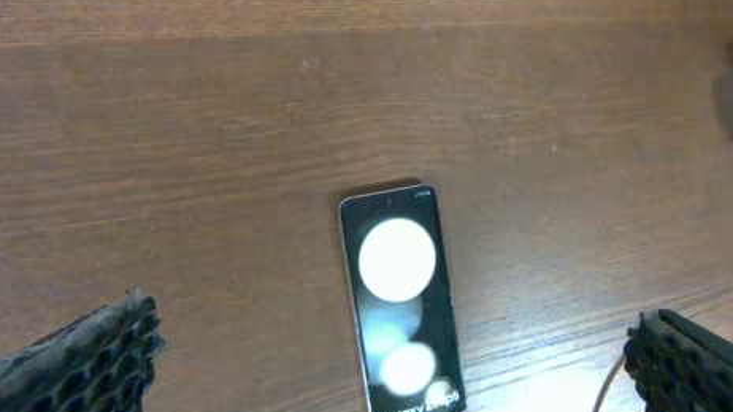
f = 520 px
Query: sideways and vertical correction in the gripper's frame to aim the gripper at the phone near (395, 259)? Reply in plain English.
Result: Aligning the claw with the phone near (395, 259) in the gripper's own frame takes 0.006 m to the left and 0.148 m down.
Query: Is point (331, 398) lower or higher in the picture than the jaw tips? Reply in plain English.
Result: In the picture, point (331, 398) appears lower than the jaw tips.
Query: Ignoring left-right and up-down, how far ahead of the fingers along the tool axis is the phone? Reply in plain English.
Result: Counting only the direction the gripper points, the phone is ahead of the jaw tips by 0.212 m.
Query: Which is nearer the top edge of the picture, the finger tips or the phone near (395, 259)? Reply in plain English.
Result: The phone near (395, 259) is closer to the top edge than the finger tips.
